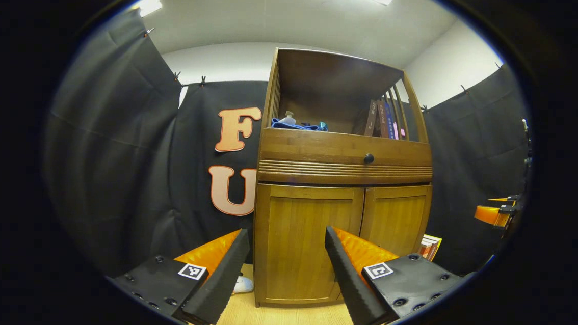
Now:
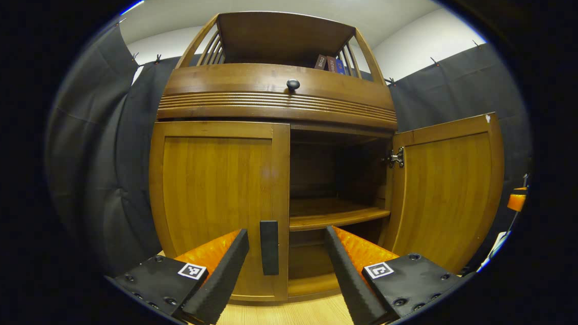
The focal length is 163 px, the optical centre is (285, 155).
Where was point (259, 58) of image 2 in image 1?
[313, 95]
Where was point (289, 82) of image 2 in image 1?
[366, 157]
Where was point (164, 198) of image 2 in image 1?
[264, 241]
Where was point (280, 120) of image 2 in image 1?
[358, 185]
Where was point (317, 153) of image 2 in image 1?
hidden
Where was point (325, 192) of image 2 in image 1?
hidden
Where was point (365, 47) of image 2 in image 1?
[412, 97]
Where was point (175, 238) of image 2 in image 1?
[266, 267]
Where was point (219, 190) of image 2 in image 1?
[313, 235]
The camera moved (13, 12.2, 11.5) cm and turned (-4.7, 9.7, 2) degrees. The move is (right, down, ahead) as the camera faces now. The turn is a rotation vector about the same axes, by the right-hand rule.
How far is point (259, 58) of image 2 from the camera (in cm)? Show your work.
Match in image 1: (313, 95)
Lens distortion: too large to triangulate
Estimated depth: about 69.3 cm
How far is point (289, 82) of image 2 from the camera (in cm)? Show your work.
Match in image 1: (366, 157)
Lens distortion: too large to triangulate
Estimated depth: about 28.6 cm
